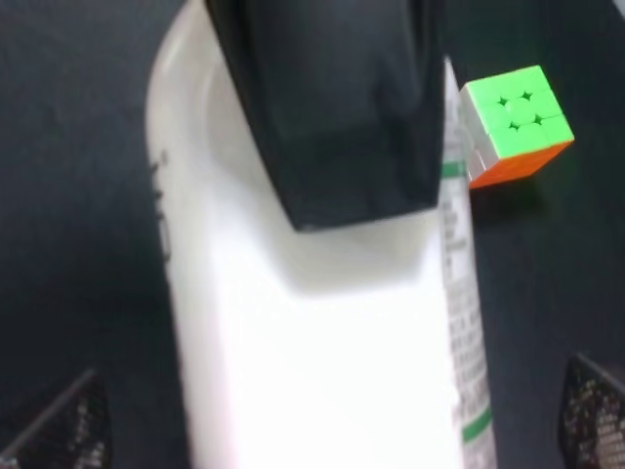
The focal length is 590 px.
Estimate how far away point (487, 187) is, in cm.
41.4
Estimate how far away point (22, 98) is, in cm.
37.8
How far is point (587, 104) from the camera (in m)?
0.447
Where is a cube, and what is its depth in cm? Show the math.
Position in the image: (518, 126)
Edges: (468, 136), (562, 113)
Span in the image = sqrt((562 - 468)^2 + (136 - 113)^2) = 97 px
Physical span ≈ 5.9 cm
Distance = focal length * physical span / span in the image = 590 * 5.9 / 97 = 35.9 cm
